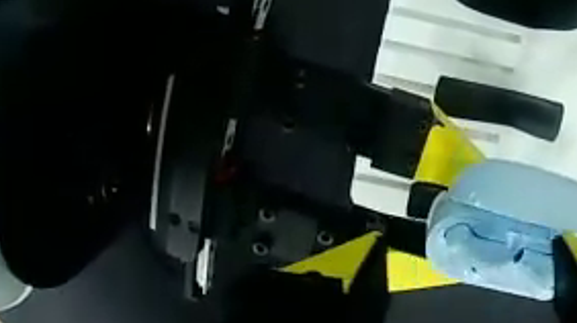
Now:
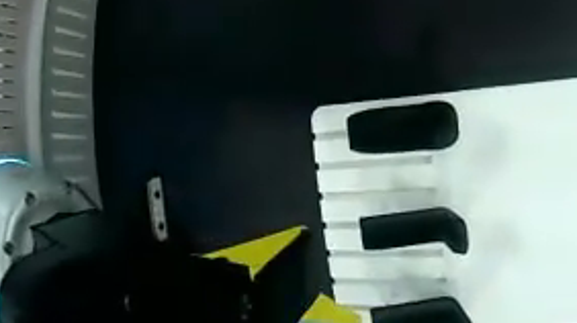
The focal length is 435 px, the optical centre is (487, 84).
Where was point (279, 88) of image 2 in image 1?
out of view
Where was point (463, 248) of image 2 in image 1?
[551, 133]
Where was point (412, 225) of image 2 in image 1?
[490, 100]
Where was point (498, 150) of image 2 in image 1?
out of view
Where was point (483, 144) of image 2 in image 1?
[575, 41]
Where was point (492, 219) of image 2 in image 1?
hidden
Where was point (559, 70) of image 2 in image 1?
out of view
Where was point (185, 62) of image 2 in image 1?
out of view
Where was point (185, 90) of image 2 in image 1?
out of view
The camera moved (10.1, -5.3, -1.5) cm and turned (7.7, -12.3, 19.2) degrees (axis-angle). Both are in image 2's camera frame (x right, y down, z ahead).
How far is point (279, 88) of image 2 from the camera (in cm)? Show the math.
In image 1: out of view, so can't triangulate
Estimated depth ≈ 27.7 cm
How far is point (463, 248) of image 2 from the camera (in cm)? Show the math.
In image 1: (551, 133)
Lens distortion: too large to triangulate
Estimated depth ≈ 21.6 cm
